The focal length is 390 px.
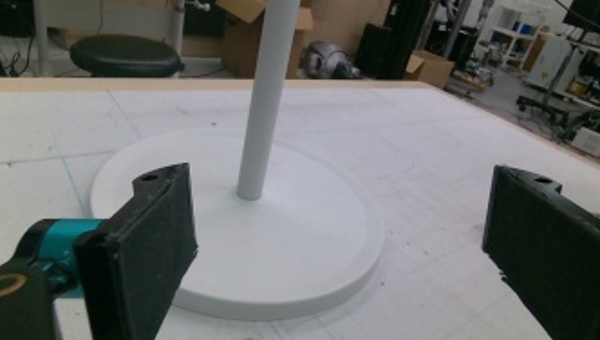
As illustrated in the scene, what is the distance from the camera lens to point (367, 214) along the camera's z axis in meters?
0.308

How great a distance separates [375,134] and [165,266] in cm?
43.2

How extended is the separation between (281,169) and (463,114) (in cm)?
44.5

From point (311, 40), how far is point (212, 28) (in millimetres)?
780

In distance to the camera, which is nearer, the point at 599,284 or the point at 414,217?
the point at 599,284

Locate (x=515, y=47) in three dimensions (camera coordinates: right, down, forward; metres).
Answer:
(2.452, -1.385, 4.404)

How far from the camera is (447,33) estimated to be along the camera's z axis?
3.518 m

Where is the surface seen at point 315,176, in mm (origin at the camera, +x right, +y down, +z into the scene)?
(13, 5, 342)

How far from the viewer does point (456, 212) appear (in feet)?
1.197

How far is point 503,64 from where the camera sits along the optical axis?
4.448 m

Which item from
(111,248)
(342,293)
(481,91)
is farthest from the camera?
(481,91)

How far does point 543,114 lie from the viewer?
3401mm

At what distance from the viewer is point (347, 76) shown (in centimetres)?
261.1

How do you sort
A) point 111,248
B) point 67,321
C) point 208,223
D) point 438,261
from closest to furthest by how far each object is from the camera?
1. point 111,248
2. point 67,321
3. point 208,223
4. point 438,261

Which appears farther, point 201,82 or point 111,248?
point 201,82

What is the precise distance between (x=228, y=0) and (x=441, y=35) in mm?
2119

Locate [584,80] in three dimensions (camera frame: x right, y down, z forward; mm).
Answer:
(2659, -836, 3614)

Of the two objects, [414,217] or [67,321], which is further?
[414,217]

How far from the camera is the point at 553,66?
3.610 meters

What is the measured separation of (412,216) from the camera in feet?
1.125

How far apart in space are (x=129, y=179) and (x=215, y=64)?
258.8 centimetres

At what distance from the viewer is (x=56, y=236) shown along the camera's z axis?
75 mm

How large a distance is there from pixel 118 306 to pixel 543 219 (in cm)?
8.3
